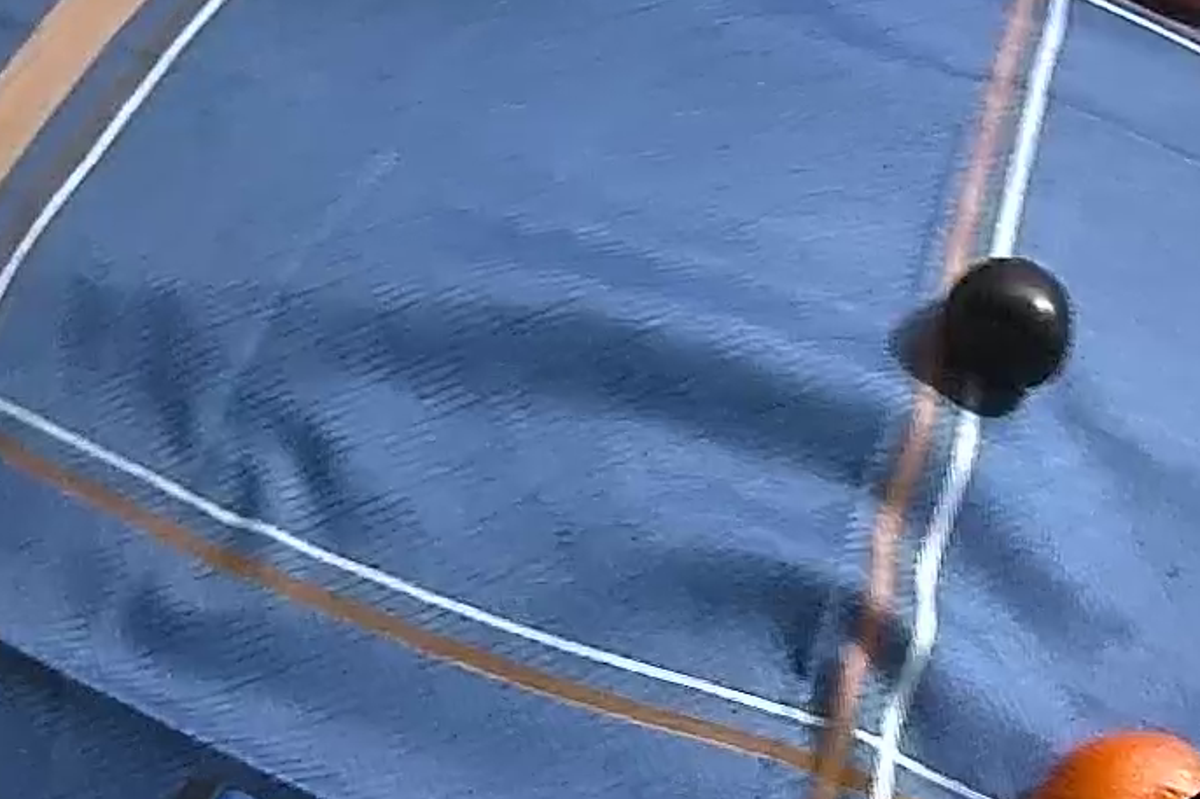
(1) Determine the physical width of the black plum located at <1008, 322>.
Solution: 27 mm
